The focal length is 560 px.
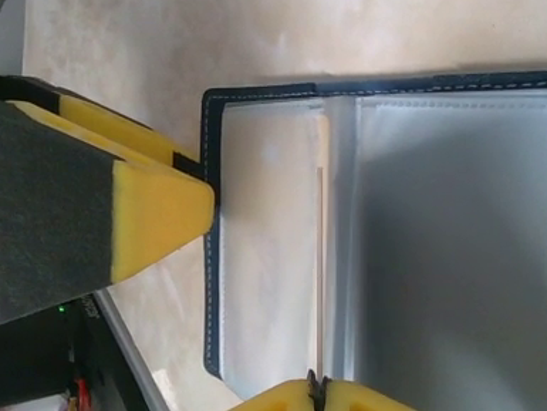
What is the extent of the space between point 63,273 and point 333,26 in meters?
0.102

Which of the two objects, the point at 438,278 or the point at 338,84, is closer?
the point at 438,278

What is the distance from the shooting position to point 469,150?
0.353ft

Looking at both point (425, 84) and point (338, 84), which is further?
point (338, 84)

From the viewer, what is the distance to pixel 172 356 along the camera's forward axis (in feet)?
0.862

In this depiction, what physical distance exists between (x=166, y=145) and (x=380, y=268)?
114 mm

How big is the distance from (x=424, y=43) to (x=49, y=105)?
0.457ft

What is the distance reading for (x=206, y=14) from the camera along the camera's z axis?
217 mm

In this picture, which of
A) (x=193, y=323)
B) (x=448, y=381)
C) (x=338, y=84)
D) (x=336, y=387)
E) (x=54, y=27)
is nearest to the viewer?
(x=336, y=387)

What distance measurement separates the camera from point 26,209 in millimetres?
154

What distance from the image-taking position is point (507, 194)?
10.0 centimetres

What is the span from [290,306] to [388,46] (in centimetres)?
7.5

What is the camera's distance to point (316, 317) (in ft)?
0.488

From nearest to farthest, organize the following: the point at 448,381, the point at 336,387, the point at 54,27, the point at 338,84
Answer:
the point at 336,387 → the point at 448,381 → the point at 338,84 → the point at 54,27

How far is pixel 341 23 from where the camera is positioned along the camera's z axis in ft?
0.495

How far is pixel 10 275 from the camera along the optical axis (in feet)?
0.515

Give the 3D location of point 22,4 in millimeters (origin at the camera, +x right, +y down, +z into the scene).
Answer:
(-235, -188, 540)

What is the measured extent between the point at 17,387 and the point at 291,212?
9.99 inches

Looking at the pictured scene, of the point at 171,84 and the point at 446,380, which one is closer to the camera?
the point at 446,380

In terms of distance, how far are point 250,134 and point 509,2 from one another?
87 mm

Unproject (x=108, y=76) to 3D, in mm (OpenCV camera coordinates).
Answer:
(-91, -72, 318)

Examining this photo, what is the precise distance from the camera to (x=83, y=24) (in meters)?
0.355

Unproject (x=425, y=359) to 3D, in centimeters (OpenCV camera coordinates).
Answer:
(3.3, 3.4, 12.0)
